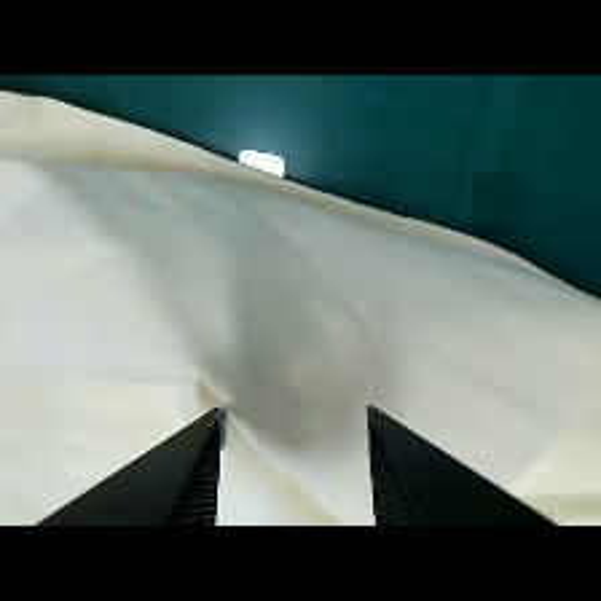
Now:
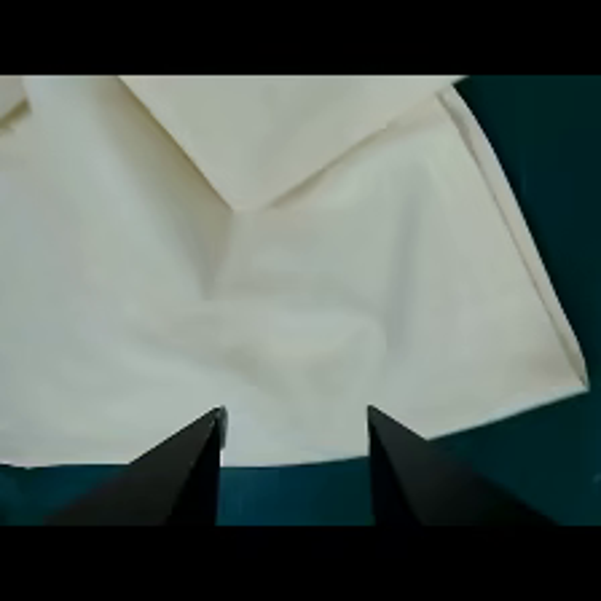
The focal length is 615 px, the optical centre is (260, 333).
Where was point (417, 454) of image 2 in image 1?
on the gripper
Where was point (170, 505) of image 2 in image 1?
on the gripper
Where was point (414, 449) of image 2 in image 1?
on the gripper
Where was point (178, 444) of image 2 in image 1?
on the gripper
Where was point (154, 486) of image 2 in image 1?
on the gripper
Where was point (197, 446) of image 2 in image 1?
on the gripper
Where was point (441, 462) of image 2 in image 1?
on the gripper
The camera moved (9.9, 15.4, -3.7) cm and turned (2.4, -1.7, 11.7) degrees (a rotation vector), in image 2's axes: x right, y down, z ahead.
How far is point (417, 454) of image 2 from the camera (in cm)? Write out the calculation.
In image 1: it moves with the camera, so can't triangulate
Depth ≈ 13.7 cm
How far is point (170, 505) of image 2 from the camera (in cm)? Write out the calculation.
In image 1: it moves with the camera, so can't triangulate
Depth ≈ 11.6 cm
